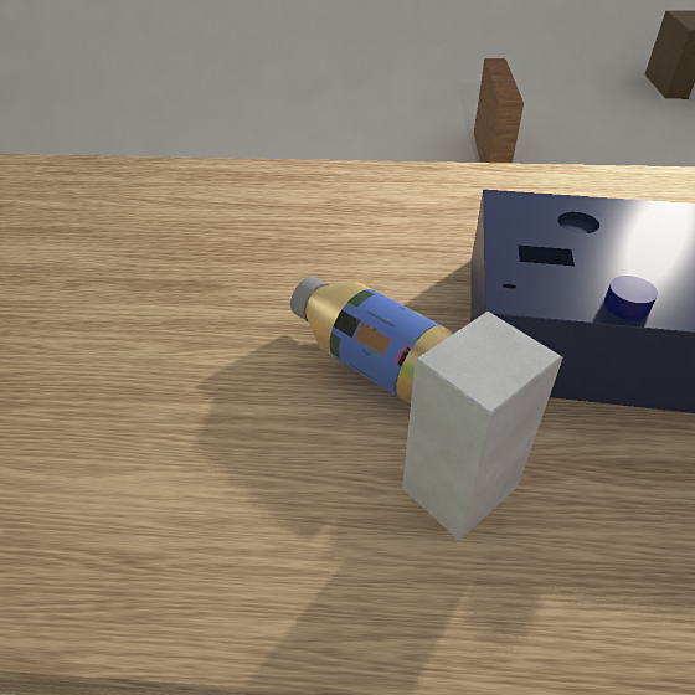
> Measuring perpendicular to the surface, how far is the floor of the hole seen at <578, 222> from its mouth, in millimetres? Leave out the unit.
6
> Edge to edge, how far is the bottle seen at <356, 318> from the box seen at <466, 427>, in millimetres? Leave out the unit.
27
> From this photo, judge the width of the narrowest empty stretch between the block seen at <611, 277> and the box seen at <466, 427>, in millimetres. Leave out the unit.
45
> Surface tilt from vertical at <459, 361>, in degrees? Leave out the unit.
90
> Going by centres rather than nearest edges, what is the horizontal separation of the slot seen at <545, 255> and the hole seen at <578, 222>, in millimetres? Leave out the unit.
52
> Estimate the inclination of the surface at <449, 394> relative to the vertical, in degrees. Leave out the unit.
1
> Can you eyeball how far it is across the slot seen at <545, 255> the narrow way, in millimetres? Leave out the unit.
19
